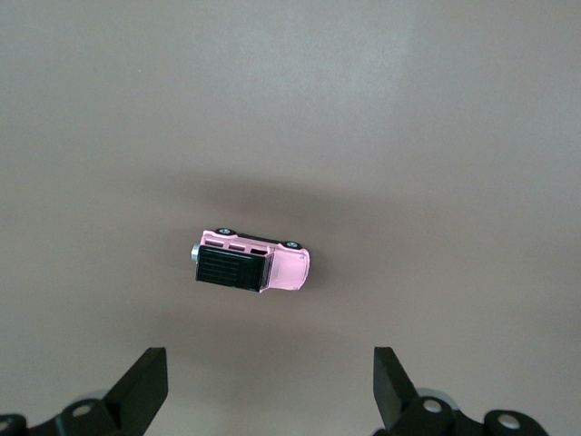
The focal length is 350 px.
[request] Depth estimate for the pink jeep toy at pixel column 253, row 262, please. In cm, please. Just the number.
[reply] 37.3
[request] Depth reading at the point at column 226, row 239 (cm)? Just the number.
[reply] 39.5
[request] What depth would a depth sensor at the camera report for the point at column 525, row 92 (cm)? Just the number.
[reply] 36.7
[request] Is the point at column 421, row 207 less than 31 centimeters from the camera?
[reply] No.
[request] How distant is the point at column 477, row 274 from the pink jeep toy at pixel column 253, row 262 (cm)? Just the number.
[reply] 27.2
